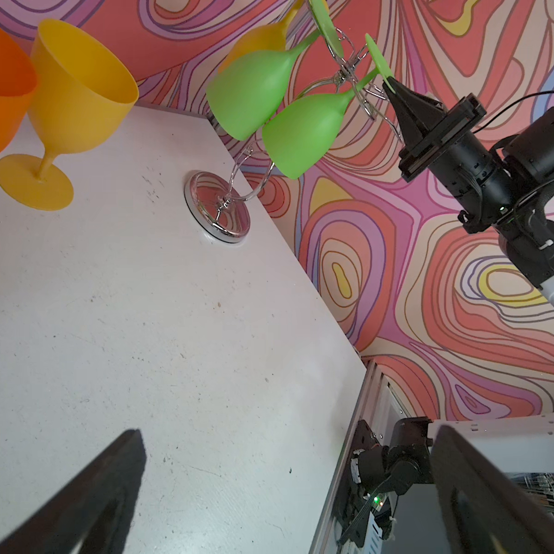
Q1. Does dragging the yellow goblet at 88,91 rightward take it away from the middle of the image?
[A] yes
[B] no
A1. [B] no

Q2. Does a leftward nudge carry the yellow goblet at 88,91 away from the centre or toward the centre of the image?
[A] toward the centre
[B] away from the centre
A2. [B] away from the centre

